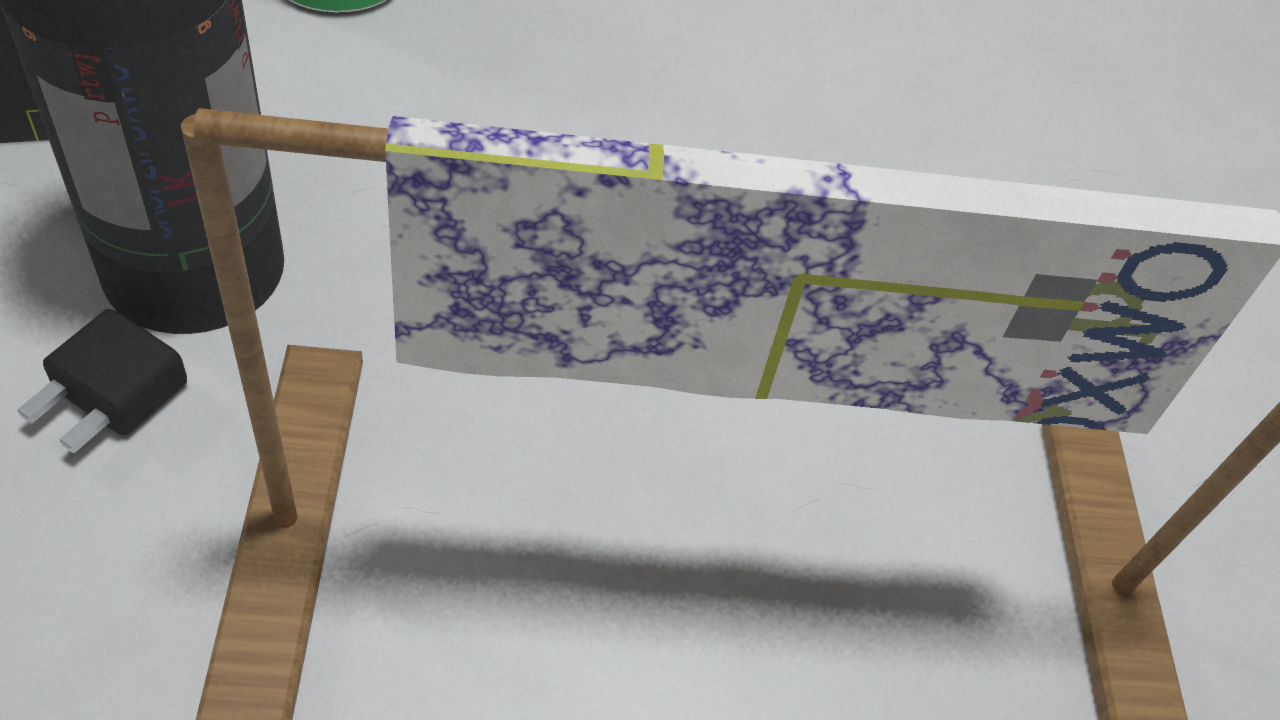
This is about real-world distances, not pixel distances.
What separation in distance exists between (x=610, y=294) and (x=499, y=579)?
0.558ft

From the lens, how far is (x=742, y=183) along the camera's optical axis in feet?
1.008

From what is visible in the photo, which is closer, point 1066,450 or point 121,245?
point 121,245

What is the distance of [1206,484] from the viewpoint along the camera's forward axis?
1.391 feet

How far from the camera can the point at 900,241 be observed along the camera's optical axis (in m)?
0.320

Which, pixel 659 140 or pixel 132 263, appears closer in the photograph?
pixel 132 263

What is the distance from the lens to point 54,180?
0.557 metres

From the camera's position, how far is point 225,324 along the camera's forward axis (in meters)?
0.520

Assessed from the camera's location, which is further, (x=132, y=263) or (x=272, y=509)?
(x=132, y=263)

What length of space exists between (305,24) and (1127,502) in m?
0.454

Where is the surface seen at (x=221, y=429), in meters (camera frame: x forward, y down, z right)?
(0.492, 0.027, -0.165)

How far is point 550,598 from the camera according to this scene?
18.35 inches

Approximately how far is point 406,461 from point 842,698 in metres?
0.190

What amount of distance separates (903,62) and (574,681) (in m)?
0.396

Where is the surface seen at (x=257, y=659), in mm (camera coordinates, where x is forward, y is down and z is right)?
(427, 102, -131)

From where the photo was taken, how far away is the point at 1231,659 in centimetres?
48.5

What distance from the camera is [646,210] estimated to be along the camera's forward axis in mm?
313
